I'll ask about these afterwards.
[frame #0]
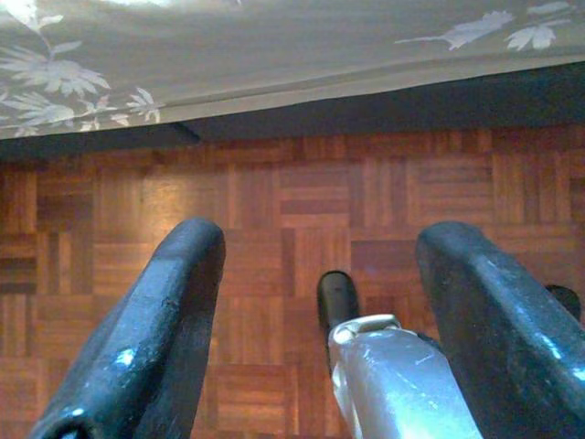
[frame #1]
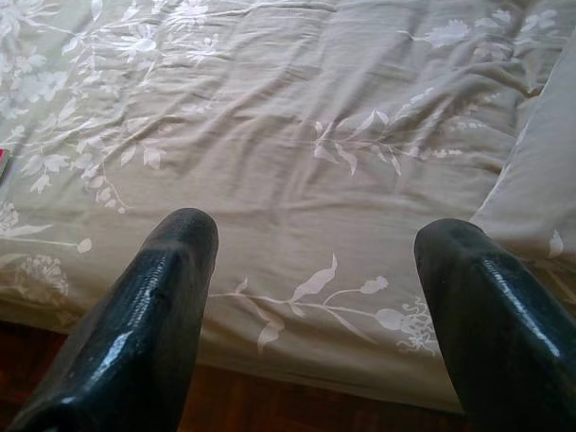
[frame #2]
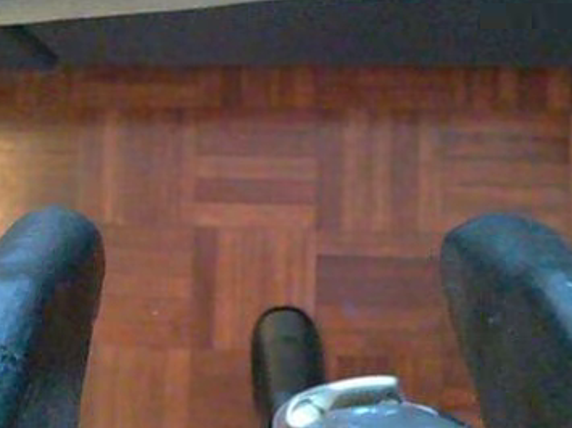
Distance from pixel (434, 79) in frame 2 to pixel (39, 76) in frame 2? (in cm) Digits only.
41.8

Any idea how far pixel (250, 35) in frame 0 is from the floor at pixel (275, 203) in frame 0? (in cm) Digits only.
38.6

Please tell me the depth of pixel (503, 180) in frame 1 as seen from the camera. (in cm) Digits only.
38.4

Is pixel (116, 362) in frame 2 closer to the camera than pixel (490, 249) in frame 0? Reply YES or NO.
NO.

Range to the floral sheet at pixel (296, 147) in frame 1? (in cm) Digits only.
51.7

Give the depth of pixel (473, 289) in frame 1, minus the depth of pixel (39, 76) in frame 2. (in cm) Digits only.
-60.2

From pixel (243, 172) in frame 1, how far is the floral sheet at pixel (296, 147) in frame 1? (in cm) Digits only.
8.0

